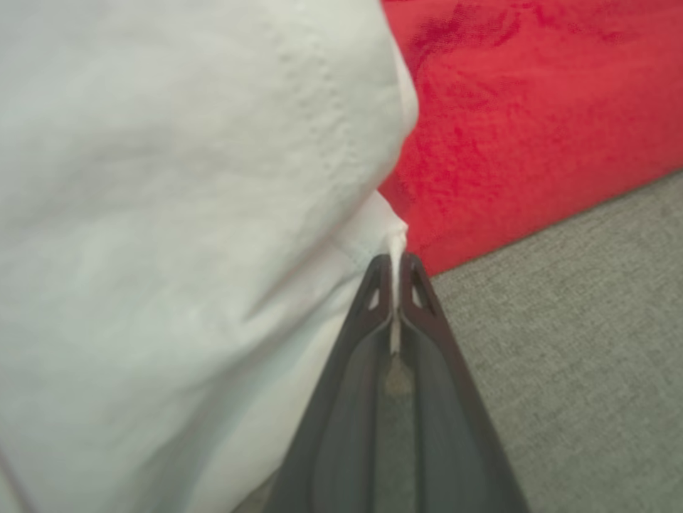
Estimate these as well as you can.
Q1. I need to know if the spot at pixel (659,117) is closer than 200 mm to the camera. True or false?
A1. True.

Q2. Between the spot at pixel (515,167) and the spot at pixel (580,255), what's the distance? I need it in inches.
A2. 1.3 in.

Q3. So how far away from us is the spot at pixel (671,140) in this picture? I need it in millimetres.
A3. 96 mm.

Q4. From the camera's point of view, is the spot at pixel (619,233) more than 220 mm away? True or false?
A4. False.

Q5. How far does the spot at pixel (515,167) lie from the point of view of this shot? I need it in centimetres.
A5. 9.8 cm.

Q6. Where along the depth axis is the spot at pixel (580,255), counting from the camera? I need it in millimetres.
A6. 98 mm.

